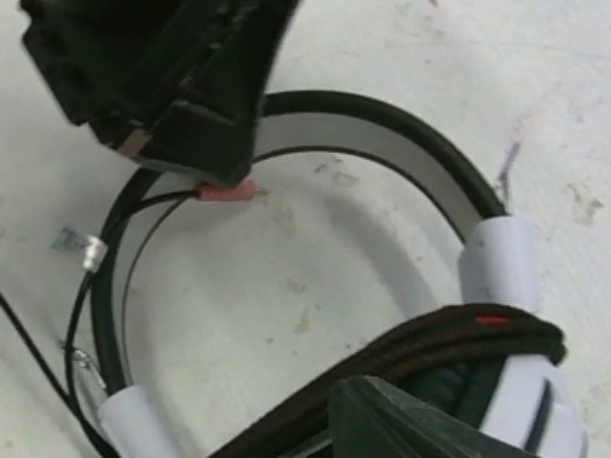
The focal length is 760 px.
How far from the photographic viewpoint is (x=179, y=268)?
1.024 feet

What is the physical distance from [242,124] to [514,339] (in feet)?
0.374

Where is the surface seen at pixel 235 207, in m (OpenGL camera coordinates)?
(-0.031, 0.009, -0.329)

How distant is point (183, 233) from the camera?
0.319 meters

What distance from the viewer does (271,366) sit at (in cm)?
30.3

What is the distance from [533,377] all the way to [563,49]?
223 mm

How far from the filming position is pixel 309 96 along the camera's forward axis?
286 millimetres

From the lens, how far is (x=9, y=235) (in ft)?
0.989

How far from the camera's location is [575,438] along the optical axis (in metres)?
0.235

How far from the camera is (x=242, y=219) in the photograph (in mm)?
328

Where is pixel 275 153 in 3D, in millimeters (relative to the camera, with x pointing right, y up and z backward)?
(-13, 29, -304)

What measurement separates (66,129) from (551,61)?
0.752 ft

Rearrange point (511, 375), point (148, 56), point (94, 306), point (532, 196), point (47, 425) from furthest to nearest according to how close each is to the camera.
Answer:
1. point (532, 196)
2. point (47, 425)
3. point (94, 306)
4. point (511, 375)
5. point (148, 56)

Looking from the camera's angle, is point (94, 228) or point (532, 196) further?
point (532, 196)

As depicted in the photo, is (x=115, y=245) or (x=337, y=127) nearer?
(x=115, y=245)

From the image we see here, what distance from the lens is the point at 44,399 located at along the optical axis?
27.7 centimetres

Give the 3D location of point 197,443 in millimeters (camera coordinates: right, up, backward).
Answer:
(-41, -82, -284)

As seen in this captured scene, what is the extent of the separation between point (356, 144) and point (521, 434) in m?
0.123

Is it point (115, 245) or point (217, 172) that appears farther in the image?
point (217, 172)

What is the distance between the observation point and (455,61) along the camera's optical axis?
385mm

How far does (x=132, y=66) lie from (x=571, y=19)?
0.897 ft

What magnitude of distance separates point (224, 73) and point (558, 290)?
0.179 m

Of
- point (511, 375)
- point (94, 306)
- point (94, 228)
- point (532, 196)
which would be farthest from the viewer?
point (532, 196)
